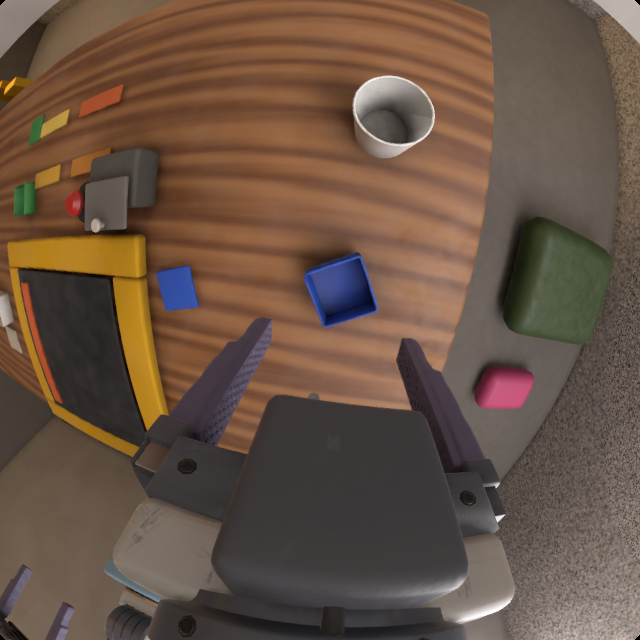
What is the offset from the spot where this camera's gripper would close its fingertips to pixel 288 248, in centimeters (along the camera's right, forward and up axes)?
(-4.3, 11.3, 8.9)

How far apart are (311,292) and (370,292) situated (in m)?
0.066

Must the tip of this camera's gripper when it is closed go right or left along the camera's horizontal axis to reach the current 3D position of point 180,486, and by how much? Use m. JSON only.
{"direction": "left", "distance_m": 0.040}

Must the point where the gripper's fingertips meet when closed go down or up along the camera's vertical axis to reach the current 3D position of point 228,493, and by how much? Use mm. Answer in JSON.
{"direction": "down", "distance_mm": 24}

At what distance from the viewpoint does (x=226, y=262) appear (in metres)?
0.291

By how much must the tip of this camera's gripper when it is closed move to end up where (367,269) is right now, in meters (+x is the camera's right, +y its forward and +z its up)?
(0.041, 0.114, 0.067)

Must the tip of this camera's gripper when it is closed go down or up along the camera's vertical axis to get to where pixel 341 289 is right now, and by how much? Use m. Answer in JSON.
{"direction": "up", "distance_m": 0.046}

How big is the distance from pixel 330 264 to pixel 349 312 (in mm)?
60

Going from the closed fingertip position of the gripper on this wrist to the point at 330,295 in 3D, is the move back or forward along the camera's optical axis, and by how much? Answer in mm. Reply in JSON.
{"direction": "forward", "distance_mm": 126}

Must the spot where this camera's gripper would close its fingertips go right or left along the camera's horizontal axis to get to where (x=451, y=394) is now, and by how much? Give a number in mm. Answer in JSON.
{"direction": "right", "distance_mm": 49}

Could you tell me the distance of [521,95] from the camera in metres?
0.631

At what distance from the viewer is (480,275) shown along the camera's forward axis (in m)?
0.957

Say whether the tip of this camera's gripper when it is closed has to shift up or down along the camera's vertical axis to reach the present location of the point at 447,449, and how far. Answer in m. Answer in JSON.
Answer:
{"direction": "down", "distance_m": 0.032}

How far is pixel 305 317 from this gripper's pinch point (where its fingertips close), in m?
0.144

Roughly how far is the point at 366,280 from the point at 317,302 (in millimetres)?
57

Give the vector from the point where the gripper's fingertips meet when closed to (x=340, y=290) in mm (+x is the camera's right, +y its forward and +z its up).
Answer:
(12, 123, 45)

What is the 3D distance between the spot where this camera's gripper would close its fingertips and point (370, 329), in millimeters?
148

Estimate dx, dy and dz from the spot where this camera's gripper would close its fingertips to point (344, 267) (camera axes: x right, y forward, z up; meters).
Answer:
(0.016, 0.113, 0.068)

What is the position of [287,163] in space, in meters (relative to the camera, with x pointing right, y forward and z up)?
(-0.034, 0.247, 0.162)

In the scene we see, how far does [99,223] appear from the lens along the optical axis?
8.50 inches
